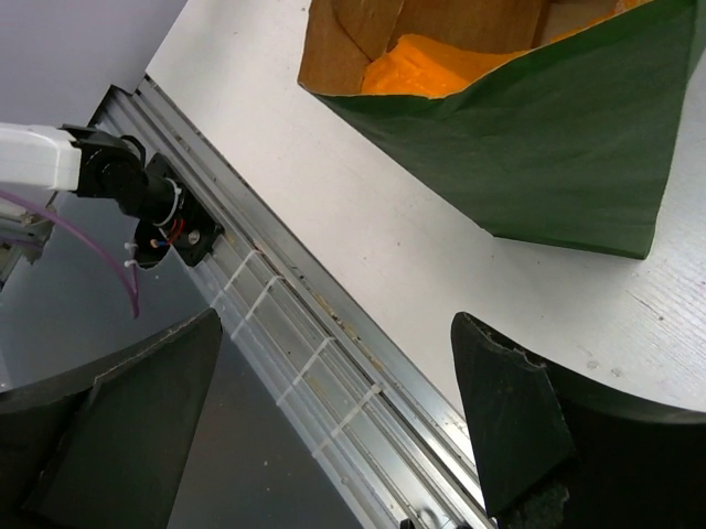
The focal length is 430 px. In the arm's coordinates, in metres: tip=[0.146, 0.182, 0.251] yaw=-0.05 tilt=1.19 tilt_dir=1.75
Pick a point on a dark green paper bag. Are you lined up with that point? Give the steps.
Dark green paper bag: pixel (553, 151)
Where the gripper would land if it went straight down: (494, 353)
Error right in the image ≈ 0.072 m
Error up in the image ≈ 0.057 m
Image right, in the arm's axes = (cos(yaw), sin(yaw)) = (cos(-0.05), sin(-0.05)) = (0.999, -0.050)
Image up, in the arm's axes = (-sin(yaw), cos(yaw)) = (0.050, 0.999)
Move = error right * image right + error up * image up = 0.072 * (0.999, -0.050) + 0.057 * (0.050, 0.999) = (0.075, 0.053) m
Target = tip + move = (0.146, 0.182) + (0.075, 0.053) = (0.221, 0.235) m
Length of the move = sqrt(0.075^2 + 0.053^2) = 0.092 m
Lined up (within 0.02 m)? 0.092 >= 0.02, so no
